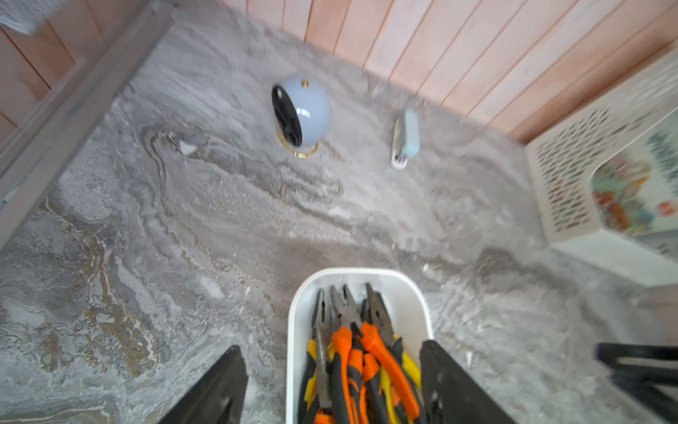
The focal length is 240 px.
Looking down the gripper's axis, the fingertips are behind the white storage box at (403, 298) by 0.157 m.
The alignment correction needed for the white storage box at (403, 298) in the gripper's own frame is 0.087 m to the right and 0.128 m down.
